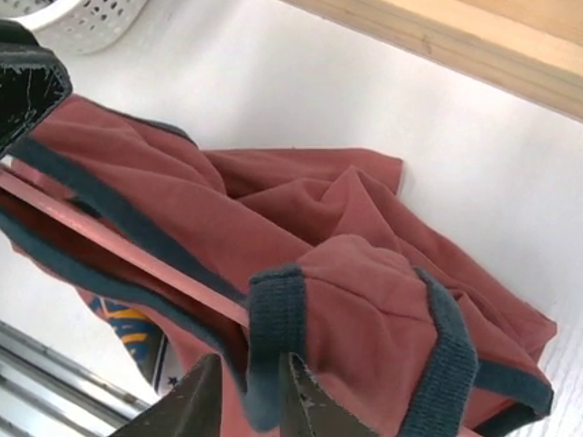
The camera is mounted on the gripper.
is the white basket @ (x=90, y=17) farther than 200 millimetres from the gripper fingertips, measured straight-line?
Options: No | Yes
Yes
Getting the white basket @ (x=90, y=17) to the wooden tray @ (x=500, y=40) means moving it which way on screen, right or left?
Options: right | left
right
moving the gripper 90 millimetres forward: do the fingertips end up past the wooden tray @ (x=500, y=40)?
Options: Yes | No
No
